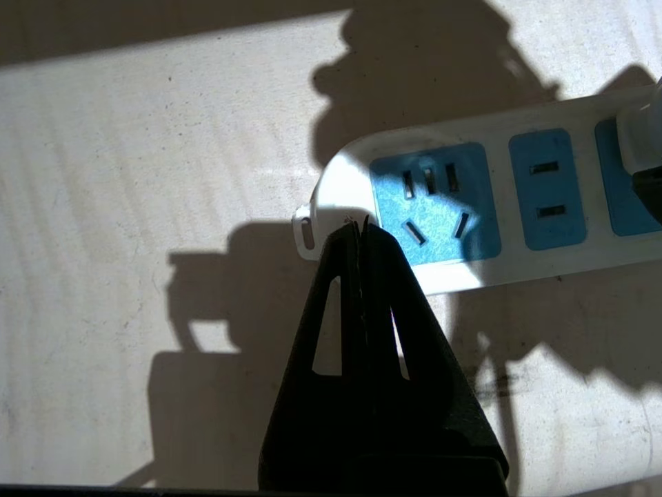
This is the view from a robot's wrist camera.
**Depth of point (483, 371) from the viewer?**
roughly 170 mm

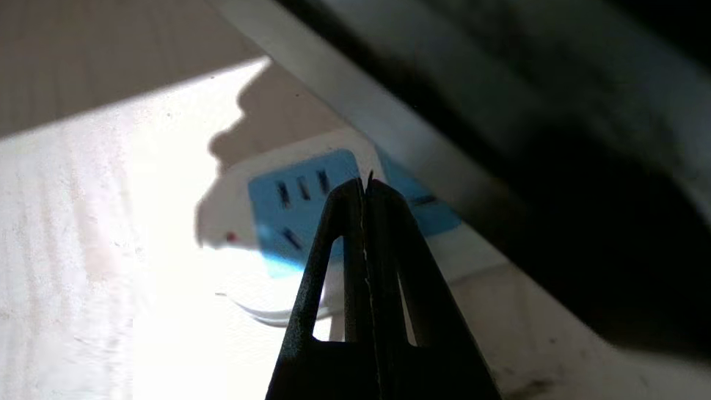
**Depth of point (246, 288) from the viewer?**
roughly 144 mm

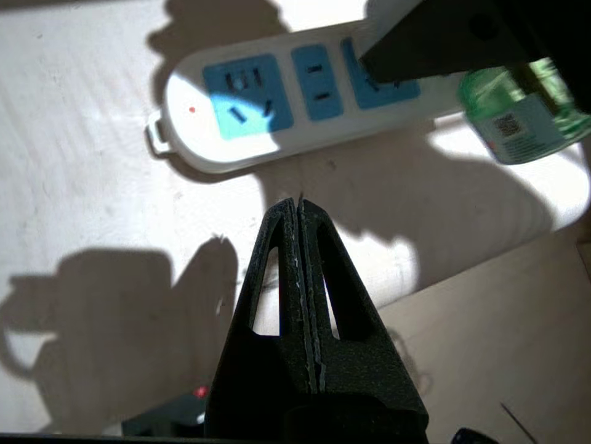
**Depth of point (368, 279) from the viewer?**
roughly 237 mm

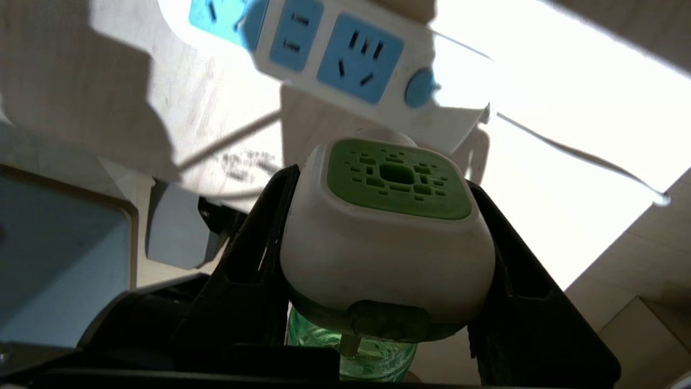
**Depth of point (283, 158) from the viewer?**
roughly 229 mm

